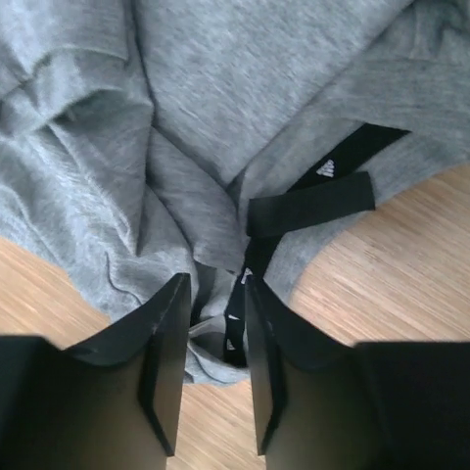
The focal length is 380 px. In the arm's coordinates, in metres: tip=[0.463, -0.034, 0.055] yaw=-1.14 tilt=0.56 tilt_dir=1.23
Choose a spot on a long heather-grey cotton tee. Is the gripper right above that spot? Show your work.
Long heather-grey cotton tee: at (111, 132)
Spot straight below the gripper: (239, 251)
Gap right in the image ≈ -0.052 m
Gap up in the image ≈ 0.049 m
Image right, in the arm's axes = (cos(yaw), sin(yaw)) = (cos(-1.14), sin(-1.14)) = (0.418, -0.909)
Image up, in the arm's axes = (-sin(yaw), cos(yaw)) = (0.909, 0.418)
Move = gap right × image right + gap up × image up = -0.052 × (0.418, -0.909) + 0.049 × (0.909, 0.418) = (0.023, 0.068) m
Target = tip + move = (0.463, -0.034) + (0.023, 0.068) = (0.486, 0.034) m
Length of the move = √(0.023² + 0.068²) = 0.072 m
Lined up (within 0.02 m)? 0.072 ≥ 0.02, so no
